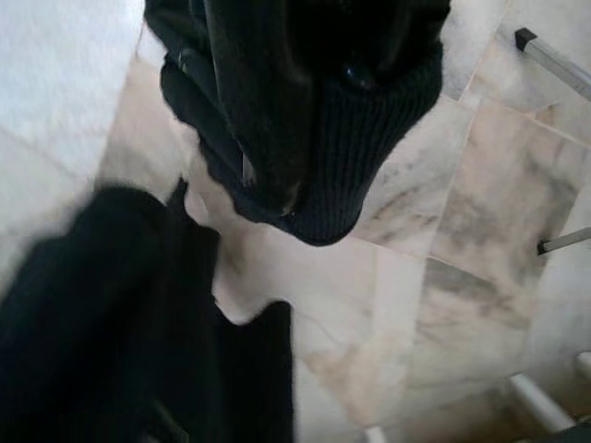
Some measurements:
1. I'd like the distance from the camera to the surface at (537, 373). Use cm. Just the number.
96.2
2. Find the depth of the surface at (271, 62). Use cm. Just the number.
7.7
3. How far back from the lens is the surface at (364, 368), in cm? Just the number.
86.8
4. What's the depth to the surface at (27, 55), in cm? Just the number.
56.5
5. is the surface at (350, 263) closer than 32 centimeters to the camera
no
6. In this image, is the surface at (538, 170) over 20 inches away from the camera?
yes
